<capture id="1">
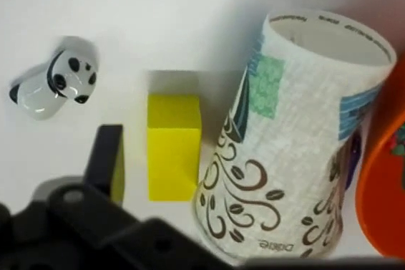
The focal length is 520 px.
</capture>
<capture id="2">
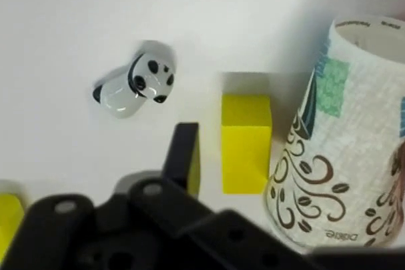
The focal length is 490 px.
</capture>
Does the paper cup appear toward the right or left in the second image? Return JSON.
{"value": "right"}
